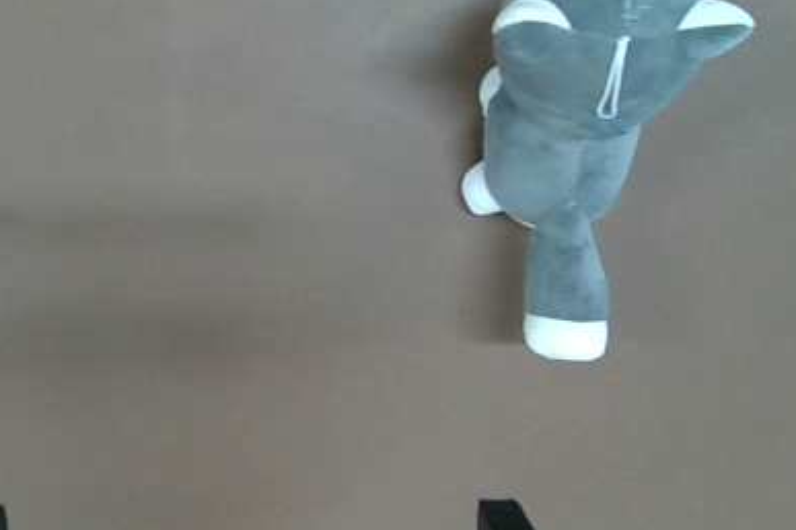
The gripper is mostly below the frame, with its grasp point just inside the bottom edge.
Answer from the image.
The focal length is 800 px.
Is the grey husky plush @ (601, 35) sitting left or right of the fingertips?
right
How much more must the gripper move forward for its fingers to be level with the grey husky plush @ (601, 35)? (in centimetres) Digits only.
28.5
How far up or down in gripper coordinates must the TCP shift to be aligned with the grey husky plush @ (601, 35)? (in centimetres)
up by 13.1
